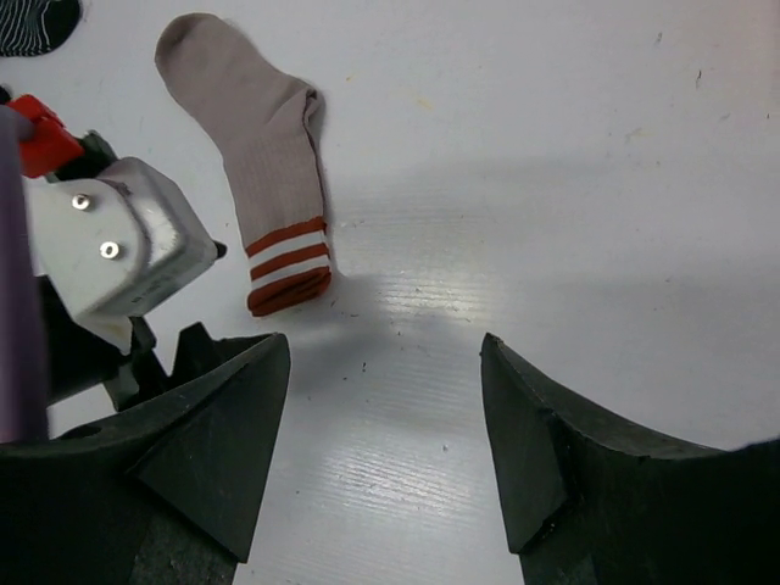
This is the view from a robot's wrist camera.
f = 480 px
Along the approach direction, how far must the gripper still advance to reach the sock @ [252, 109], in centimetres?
29.3
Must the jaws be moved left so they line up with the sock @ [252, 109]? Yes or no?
yes
